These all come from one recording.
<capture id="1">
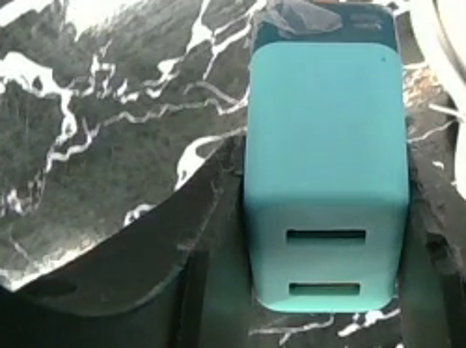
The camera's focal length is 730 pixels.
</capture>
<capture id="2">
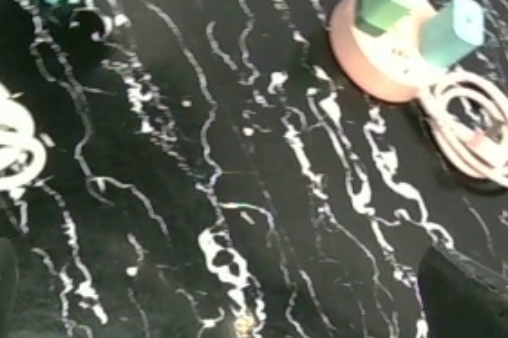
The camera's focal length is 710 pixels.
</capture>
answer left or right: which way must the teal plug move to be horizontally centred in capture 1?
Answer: left
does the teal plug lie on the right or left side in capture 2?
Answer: right
